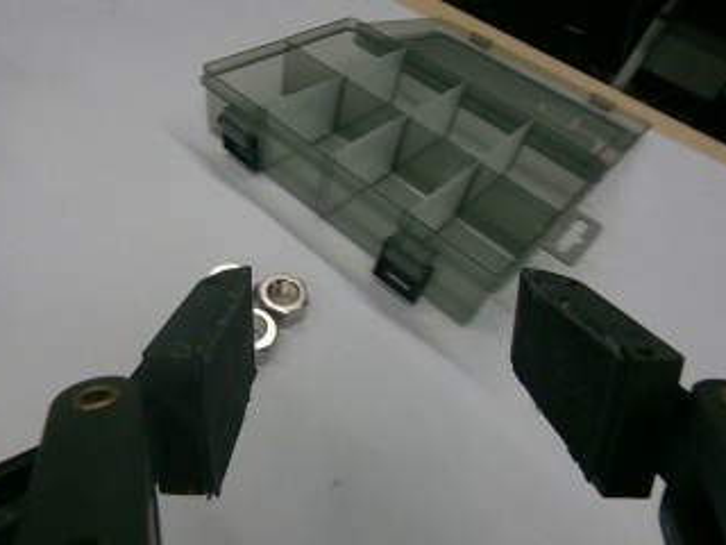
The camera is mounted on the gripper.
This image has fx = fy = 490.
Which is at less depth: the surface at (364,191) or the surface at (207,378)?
The surface at (207,378).
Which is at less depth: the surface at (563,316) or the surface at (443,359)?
The surface at (563,316).
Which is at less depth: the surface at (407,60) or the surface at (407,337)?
The surface at (407,337).
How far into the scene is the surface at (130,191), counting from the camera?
25.3 cm.
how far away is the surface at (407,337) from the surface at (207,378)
16.7 cm.
